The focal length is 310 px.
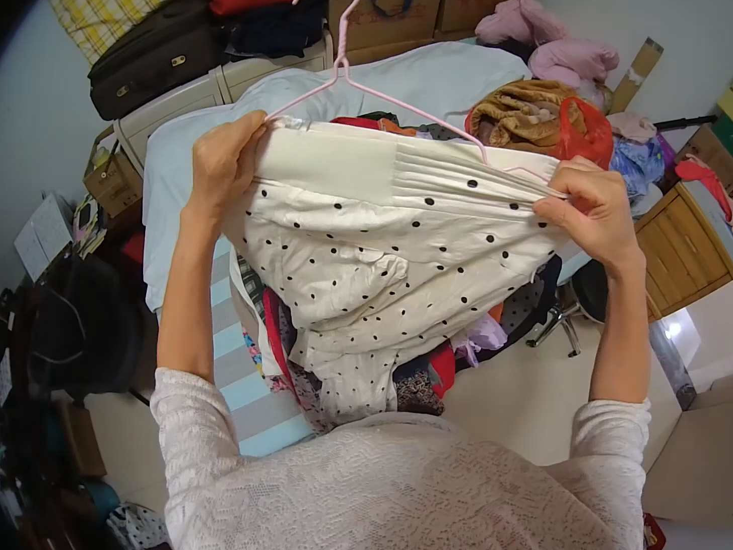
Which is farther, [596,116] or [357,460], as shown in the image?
[596,116]

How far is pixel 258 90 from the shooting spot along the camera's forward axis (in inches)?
37.47

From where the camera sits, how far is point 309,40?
2.849ft

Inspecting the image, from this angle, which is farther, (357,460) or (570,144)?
(570,144)

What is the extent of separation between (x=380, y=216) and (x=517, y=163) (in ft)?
0.44

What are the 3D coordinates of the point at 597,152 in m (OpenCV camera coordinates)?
(0.665, -0.379, 0.676)

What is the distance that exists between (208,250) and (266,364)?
0.57m

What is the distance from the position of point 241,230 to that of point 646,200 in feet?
4.56

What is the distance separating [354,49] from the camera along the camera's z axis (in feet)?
3.47

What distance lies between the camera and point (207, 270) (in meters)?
0.31

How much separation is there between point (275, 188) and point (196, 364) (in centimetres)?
21.4

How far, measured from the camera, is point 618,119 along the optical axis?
0.88 m

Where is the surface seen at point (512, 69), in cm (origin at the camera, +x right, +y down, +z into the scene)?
(52.7, -82.0, 91.7)

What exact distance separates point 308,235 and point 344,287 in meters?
0.09

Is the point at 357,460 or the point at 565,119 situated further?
the point at 565,119

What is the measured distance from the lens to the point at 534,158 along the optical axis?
0.24 m

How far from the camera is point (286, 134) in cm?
26.5

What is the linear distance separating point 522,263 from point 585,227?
0.09m

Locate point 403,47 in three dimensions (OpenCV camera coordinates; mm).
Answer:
(110, -974, 1065)

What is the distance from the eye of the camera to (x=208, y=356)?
12.83 inches

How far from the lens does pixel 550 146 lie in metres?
0.69
